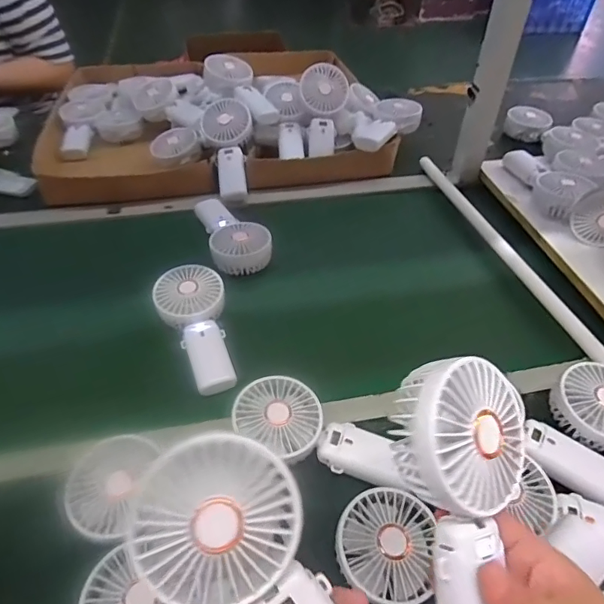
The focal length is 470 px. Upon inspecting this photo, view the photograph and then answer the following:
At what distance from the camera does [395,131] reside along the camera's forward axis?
814mm

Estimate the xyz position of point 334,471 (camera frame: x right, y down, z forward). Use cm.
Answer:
(3.1, 16.2, 44.7)

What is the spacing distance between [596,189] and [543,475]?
444mm

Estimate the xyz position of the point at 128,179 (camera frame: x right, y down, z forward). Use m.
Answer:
(-0.292, -0.206, 0.786)

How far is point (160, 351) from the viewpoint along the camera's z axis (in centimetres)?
77.0

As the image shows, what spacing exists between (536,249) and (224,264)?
45.2cm

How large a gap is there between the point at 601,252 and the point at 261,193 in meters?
0.517

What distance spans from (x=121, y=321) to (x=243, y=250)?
258 mm

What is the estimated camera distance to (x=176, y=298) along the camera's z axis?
588 millimetres

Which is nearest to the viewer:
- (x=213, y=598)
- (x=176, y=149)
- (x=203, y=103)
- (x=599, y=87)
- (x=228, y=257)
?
(x=213, y=598)

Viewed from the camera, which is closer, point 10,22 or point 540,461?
point 540,461

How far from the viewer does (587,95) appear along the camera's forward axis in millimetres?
1148

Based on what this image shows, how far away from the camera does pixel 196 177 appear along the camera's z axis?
79.4 cm

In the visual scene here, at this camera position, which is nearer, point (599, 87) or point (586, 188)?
point (586, 188)

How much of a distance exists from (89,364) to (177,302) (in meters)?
0.251

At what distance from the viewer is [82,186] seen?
0.766 m

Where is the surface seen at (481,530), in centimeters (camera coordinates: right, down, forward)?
(10.4, 13.2, 27.0)

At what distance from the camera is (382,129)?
812 millimetres

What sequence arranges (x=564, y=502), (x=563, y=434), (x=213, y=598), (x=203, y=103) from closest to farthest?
1. (x=213, y=598)
2. (x=564, y=502)
3. (x=563, y=434)
4. (x=203, y=103)

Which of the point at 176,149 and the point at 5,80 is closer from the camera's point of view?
the point at 176,149

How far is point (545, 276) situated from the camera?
0.633 metres

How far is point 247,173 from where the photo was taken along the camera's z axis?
791 mm

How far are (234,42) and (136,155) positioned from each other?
3.175 ft
